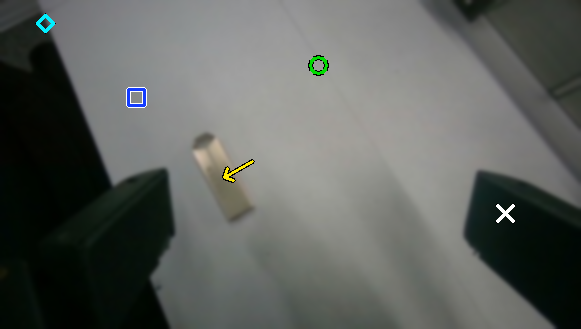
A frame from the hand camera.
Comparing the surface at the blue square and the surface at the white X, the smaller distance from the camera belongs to the surface at the white X.
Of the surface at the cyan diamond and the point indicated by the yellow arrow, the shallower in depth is the point indicated by the yellow arrow.
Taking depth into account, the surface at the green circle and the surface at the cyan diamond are 14 cm apart.
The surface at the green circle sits 14 cm from the camera.
